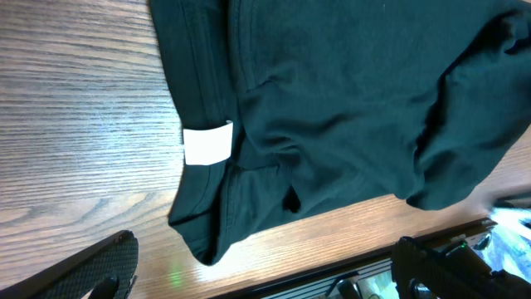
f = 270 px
What tool-frame translation puts the tip on the black fabric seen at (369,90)? In centimetres, please.
Answer: right 7.3 centimetres, up 2.7 centimetres and forward 11.7 centimetres
